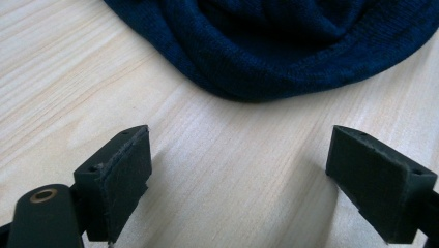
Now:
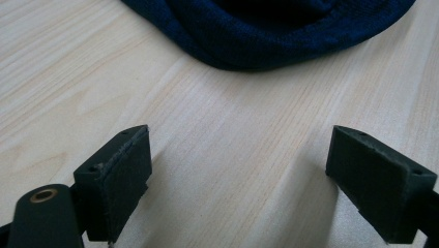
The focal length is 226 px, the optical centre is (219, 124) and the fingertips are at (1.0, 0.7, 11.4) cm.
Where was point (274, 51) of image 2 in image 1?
[284, 86]
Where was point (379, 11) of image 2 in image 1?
[399, 39]
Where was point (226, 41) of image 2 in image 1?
[230, 72]
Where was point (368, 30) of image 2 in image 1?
[387, 61]
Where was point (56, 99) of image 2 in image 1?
[46, 130]
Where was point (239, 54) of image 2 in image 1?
[245, 85]
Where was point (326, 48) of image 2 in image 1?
[341, 82]
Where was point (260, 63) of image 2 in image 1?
[267, 95]
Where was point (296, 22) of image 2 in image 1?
[307, 47]
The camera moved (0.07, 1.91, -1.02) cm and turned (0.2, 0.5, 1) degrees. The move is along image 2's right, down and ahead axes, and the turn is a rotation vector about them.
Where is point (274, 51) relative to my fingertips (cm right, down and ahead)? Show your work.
In image 1: (284, 86)
Lens distortion: small
With the camera's turn undone = (284, 86) rotated by (-0.2, -0.5, -1) degrees = (281, 86)
Disparity in y = 86 - 51 = 35 px
Pixels from centre = 86 - 124 = -38 px
Depth = (focal length · move down - pixels from centre · move ahead) / disparity = (226 · 1.91 - (-38) · (-1.02)) / 35 = (431.66 - 38.76) / 35 = 392.9 / 35 = 11.2 cm
Right of the camera = (x - centre x) · depth / focal length = (274 - 219) · 11.2 / 226 = 2.7 cm
Down from the camera = (y - centre y) · depth / focal length = (51 - 124) · 11.2 / 226 = -3.6 cm
From the fingertips = (right, down, depth) - fingertips = (2.7, -3.6, 11.2) - (1.0, 0.7, 11.4) = (1.7, -4.3, -0.2) cm
If I closed now, would that point be between the fingertips? no
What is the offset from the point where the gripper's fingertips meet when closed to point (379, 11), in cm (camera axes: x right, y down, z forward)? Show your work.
In image 1: (399, 39)
Lens distortion: small
With the camera's turn undone = (399, 39) rotated by (-0.2, -0.5, -1) degrees = (394, 37)
Disparity in y = 37 - 11 = 26 px
Pixels from centre = 37 - 124 = -87 px
Depth = (focal length · move down - pixels from centre · move ahead) / disparity = (226 · 1.91 - (-87) · (-1.02)) / 26 = (431.66 - 88.74) / 26 = 342.92 / 26 = 13.2 cm
Right of the camera ≈ 9.5 cm
Down from the camera ≈ -6.7 cm
From the fingertips = (right, down, depth) - fingertips = (9.5, -6.7, 13.2) - (1.0, 0.7, 11.4) = (8.5, -7.4, 1.8) cm
If I closed now, would that point be between the fingertips? no
